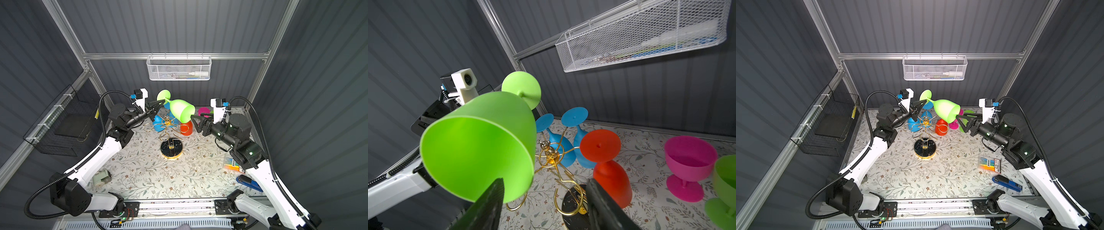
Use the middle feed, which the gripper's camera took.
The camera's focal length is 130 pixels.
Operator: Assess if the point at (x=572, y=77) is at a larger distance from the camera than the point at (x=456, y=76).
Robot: yes
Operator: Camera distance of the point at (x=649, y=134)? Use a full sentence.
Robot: The depth at the point at (x=649, y=134) is 54.1 cm.
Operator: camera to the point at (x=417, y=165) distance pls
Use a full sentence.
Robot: Along the camera's viewing axis, the point at (x=417, y=165) is 28.1 cm out.
